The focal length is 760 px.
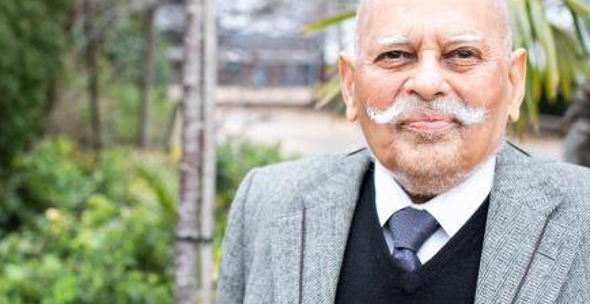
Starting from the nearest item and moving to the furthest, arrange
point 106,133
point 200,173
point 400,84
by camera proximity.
point 400,84 < point 200,173 < point 106,133

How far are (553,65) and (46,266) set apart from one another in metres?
2.70

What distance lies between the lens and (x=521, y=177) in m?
1.38

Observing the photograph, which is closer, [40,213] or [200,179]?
[200,179]

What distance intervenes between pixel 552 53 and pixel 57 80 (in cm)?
455

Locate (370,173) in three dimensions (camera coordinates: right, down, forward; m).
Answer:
(0.15, 0.04, 1.55)

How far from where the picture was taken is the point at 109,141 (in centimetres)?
970

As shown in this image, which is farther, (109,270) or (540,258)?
(109,270)

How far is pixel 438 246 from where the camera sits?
4.45ft

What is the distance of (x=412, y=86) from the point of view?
126cm

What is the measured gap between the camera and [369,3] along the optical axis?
4.44 feet

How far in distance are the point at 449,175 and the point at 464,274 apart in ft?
0.58

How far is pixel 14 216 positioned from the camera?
5.33 m

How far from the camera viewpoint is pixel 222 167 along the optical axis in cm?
570

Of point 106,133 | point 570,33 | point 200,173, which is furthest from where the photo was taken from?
point 106,133

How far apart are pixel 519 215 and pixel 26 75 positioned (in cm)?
466

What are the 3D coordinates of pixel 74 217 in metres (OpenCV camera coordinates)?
(-1.48, 0.44, 5.06)

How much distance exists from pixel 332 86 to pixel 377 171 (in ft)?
4.33

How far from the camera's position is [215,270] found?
3545 millimetres

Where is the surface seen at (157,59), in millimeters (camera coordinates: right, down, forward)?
(-2460, -1655, 13617)

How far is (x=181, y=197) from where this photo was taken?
267 cm

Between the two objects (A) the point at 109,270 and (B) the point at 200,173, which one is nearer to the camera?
(B) the point at 200,173

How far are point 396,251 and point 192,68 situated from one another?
1499 mm
